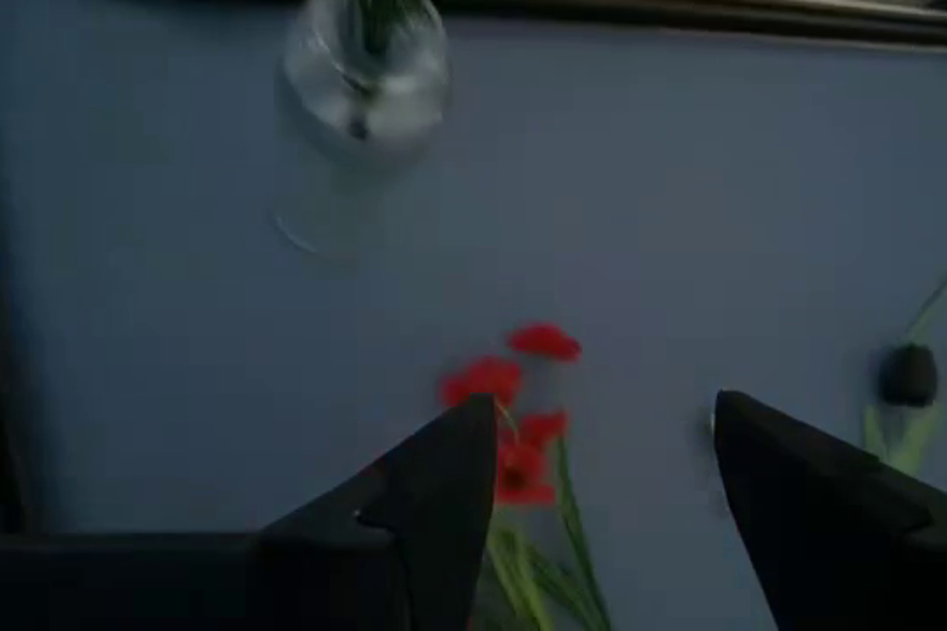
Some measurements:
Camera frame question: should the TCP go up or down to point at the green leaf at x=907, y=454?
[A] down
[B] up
[A] down
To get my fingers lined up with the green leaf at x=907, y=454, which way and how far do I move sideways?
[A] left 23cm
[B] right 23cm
[B] right 23cm
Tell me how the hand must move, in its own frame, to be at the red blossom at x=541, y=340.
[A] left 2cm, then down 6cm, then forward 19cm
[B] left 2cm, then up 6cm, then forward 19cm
[A] left 2cm, then down 6cm, then forward 19cm
